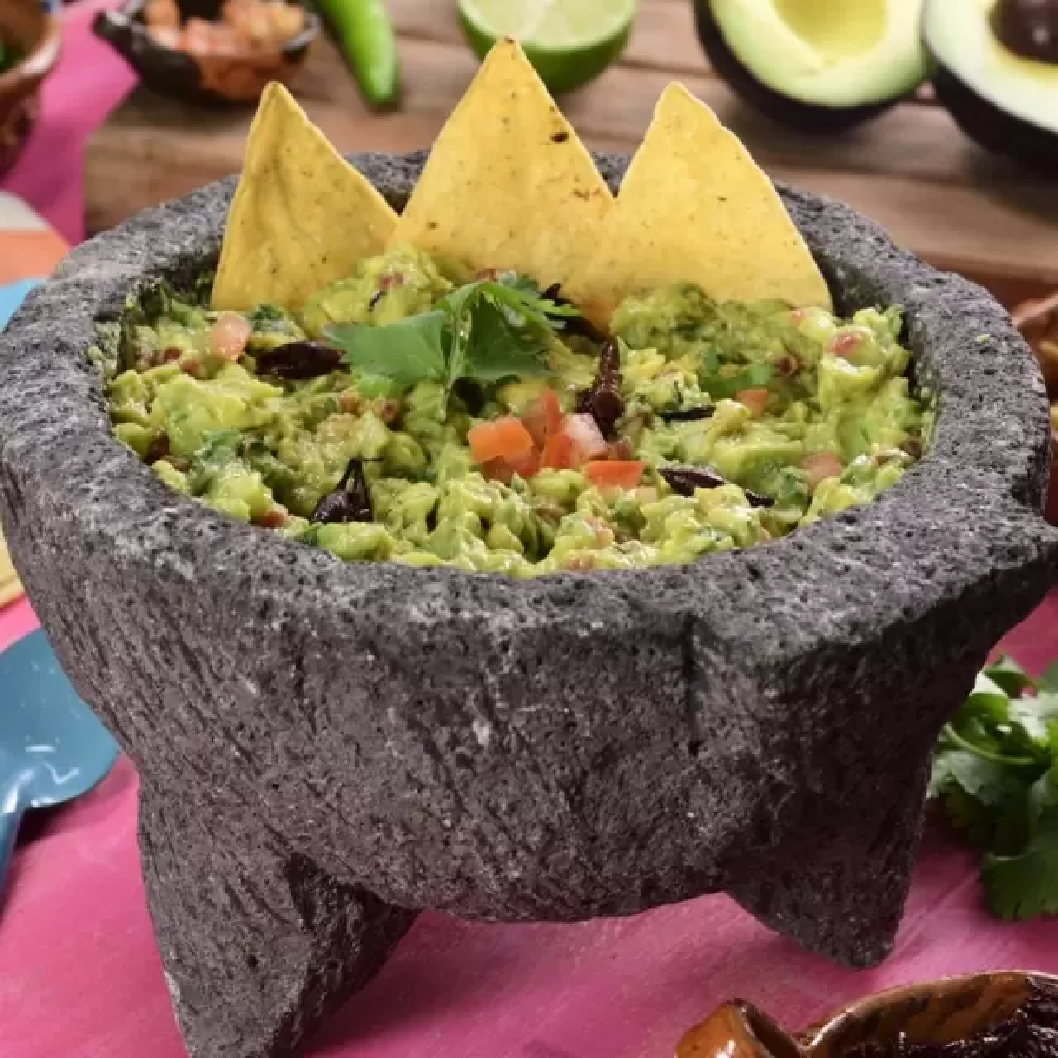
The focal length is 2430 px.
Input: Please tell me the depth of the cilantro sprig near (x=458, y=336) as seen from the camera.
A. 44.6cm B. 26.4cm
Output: A. 44.6cm
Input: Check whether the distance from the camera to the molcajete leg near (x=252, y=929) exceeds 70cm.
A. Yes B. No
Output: B. No
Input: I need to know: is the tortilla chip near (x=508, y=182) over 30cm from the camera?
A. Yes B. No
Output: A. Yes
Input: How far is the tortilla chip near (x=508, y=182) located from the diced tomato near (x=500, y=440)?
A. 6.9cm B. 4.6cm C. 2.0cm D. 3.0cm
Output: A. 6.9cm
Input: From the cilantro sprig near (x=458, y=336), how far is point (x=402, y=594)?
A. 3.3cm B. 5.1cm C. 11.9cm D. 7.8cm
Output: D. 7.8cm
